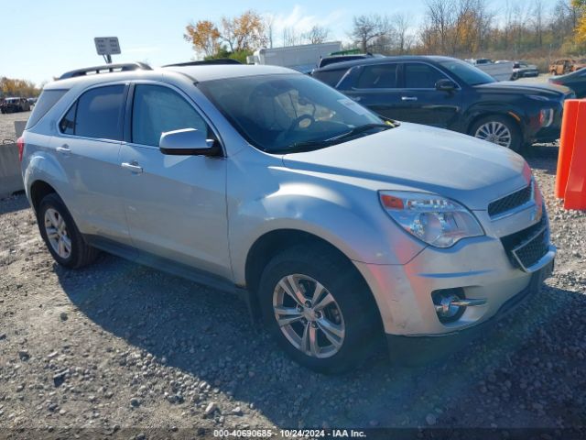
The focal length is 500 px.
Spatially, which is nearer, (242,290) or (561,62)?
(242,290)

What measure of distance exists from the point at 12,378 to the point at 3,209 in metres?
5.53

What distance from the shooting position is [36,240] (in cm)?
627

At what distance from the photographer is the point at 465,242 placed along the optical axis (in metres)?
2.57

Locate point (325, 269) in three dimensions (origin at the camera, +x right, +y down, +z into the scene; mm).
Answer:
(177, 267, 2738)

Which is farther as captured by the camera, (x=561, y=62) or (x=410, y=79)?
(x=561, y=62)

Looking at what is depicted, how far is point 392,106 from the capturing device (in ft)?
28.7

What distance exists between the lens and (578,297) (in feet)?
11.9

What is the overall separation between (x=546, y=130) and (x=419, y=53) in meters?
38.9

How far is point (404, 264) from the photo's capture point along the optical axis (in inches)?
98.5

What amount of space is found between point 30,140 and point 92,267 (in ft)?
4.50

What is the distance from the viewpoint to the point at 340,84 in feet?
30.6

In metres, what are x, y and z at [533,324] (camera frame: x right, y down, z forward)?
(1.59, 0.69, 3.33)

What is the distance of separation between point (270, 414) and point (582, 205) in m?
4.23

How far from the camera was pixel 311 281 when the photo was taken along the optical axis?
295cm

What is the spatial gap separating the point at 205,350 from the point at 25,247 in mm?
3707

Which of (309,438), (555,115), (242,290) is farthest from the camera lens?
(555,115)

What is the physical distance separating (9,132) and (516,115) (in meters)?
22.1

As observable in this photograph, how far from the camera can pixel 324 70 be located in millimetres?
9680

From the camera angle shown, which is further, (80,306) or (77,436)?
(80,306)

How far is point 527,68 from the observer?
32656 mm

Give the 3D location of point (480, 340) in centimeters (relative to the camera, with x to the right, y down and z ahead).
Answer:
(120, 77, 323)

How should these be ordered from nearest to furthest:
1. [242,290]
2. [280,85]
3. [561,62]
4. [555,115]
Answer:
[242,290], [280,85], [555,115], [561,62]
